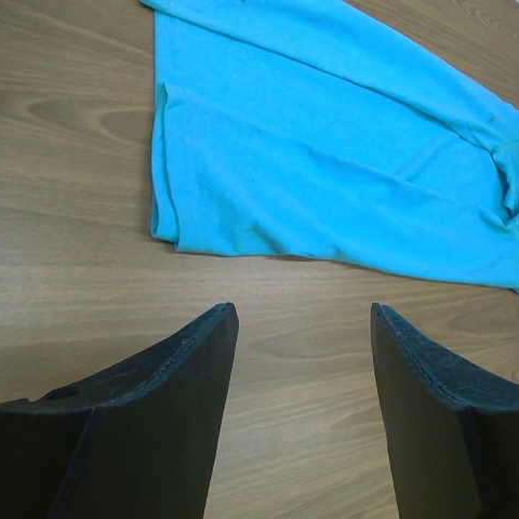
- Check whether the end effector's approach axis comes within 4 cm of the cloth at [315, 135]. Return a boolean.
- false
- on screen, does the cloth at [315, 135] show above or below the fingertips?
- The cloth at [315, 135] appears above the fingertips in the image.
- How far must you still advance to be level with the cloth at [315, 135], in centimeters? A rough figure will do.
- Measured along the approach axis, the fingertips are short of the cloth at [315, 135] by 22 cm.
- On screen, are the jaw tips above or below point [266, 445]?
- The jaw tips appear above point [266, 445] in the photo.
